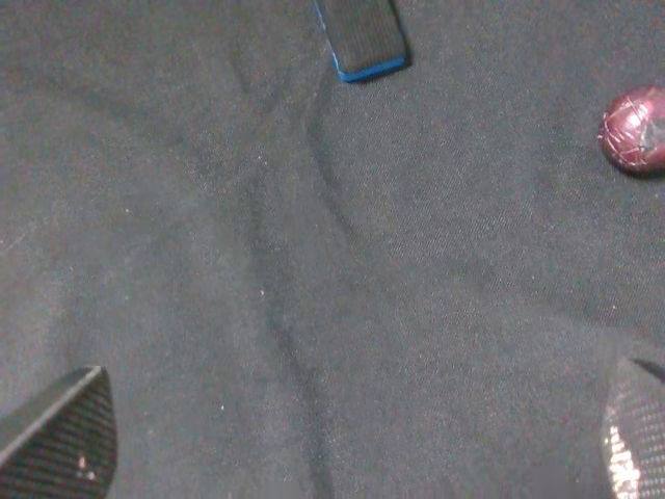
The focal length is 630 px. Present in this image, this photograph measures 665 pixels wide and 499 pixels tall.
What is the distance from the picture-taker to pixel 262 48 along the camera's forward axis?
0.519 m

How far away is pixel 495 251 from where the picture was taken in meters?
0.464

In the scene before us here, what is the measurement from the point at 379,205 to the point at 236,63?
16.8 cm

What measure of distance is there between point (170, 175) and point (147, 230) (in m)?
0.047

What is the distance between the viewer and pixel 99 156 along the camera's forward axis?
50.8cm

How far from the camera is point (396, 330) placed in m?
0.455

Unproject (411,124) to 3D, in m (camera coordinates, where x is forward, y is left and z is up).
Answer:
(0.492, -0.062, 0.094)

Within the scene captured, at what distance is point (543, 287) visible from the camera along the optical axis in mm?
454

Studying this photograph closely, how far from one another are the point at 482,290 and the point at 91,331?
29.0 cm

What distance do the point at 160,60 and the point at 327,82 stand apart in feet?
0.460

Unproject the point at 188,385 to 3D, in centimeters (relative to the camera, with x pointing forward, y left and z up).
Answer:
(45.9, 10.3, -10.1)

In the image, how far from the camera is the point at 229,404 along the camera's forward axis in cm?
45.3

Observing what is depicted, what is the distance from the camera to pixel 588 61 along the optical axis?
0.494 metres

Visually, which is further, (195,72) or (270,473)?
(195,72)

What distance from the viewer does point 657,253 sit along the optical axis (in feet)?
1.496

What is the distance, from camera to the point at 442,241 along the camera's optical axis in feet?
1.537

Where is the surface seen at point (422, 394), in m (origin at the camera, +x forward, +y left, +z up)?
(0.443, -0.063, -0.104)

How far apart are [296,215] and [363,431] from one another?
0.541ft

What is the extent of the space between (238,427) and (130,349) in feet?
0.327
